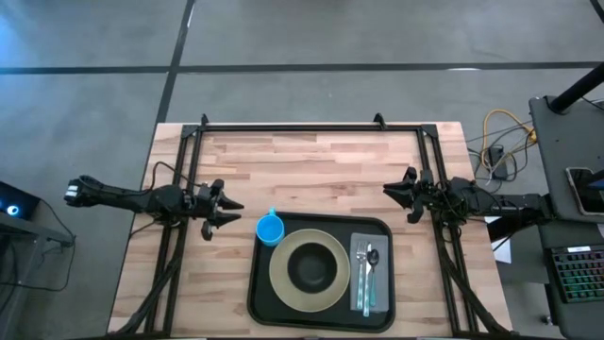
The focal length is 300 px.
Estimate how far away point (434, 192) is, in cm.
80.5
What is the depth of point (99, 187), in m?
0.833
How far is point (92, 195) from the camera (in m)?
0.833
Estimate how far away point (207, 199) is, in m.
0.812
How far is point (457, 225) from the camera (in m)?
0.925
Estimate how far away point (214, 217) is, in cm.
84.2
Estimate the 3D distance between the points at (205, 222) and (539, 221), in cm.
97.3
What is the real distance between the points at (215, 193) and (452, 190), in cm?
66.8
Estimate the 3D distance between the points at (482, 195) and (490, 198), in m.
0.024
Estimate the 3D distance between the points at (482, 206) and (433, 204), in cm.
13.5
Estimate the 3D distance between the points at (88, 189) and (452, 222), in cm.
105.5
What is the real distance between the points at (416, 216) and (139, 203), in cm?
76.4
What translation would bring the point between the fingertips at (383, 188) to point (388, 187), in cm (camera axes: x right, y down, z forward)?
1.6, -0.2, 0.6
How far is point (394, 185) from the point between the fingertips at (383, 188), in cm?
3.2
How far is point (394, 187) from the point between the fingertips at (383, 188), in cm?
3.3
